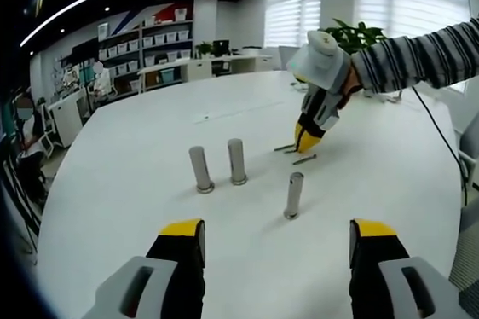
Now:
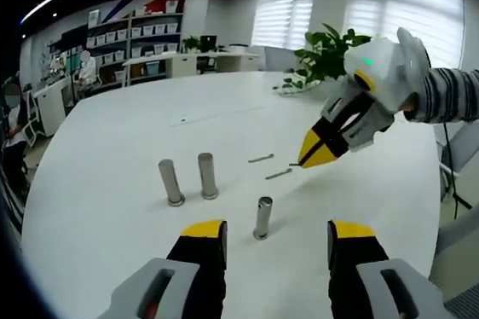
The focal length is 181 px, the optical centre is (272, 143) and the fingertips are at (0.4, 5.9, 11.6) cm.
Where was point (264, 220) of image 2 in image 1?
[295, 198]
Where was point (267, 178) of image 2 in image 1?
[294, 163]
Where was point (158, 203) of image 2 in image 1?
[186, 192]
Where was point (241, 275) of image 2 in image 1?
[272, 257]
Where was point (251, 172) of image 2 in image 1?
[278, 159]
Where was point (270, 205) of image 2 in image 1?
[301, 182]
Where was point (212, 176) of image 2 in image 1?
[242, 162]
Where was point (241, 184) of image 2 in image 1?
[269, 170]
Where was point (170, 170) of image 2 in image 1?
[201, 156]
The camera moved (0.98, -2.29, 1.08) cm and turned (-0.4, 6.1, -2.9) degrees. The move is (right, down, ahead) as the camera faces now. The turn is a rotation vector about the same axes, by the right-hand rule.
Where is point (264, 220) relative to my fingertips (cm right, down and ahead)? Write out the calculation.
In image 1: (295, 198)
Lens distortion: too large to triangulate
Depth ≈ 17.7 cm
Right of the camera ≈ -0.9 cm
Down from the camera ≈ 8.1 cm
Offset = (right, down, depth) - fingertips = (-0.9, 8.1, 17.7) - (0.4, 5.9, 11.6) = (-1.3, 2.2, 6.1) cm
Is that point where the fingertips would close? no
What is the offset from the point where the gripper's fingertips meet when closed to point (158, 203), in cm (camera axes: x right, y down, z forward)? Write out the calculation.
In image 1: (186, 192)
Lens distortion: too large to triangulate
Depth ≈ 20.4 cm
Right of the camera ≈ -15.8 cm
Down from the camera ≈ 8.4 cm
Offset = (right, down, depth) - fingertips = (-15.8, 8.4, 20.4) - (0.4, 5.9, 11.6) = (-16.2, 2.5, 8.8) cm
Is that point where the fingertips would close? no
